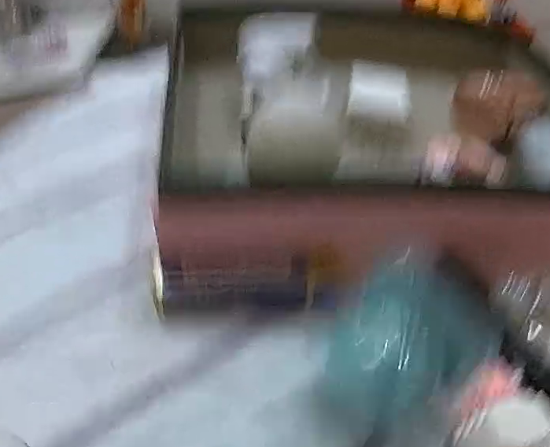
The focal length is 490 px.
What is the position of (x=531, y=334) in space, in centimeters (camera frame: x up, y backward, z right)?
(-4.6, -19.8, 12.0)

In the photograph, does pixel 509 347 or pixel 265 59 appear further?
pixel 265 59

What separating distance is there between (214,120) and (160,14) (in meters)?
1.125

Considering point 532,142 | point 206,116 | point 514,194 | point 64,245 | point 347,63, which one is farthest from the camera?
point 347,63

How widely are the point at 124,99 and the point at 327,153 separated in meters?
0.199

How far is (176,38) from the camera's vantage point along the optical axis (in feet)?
0.946

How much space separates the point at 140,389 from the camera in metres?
0.172

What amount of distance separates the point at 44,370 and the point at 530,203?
218mm

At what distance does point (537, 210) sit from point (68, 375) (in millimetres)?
212

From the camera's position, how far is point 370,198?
0.183 meters

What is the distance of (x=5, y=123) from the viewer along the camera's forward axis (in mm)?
1034

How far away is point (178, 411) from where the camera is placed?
16.6 centimetres

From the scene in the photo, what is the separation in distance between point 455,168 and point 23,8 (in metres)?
1.293

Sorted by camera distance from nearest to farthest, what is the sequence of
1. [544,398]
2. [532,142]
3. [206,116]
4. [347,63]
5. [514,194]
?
[544,398] → [514,194] → [532,142] → [206,116] → [347,63]

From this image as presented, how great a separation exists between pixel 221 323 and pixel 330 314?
0.047 meters

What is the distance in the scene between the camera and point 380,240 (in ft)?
0.650

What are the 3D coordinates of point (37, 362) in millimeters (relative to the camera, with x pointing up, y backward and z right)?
(-54, -177, -98)

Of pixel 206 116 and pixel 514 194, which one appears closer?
pixel 514 194

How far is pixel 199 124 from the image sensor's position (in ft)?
0.999

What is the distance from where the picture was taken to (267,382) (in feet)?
0.585

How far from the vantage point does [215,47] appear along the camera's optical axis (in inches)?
14.07

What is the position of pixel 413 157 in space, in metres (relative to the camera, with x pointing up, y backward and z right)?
(0.043, -0.293, 0.085)

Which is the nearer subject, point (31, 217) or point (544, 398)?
point (544, 398)
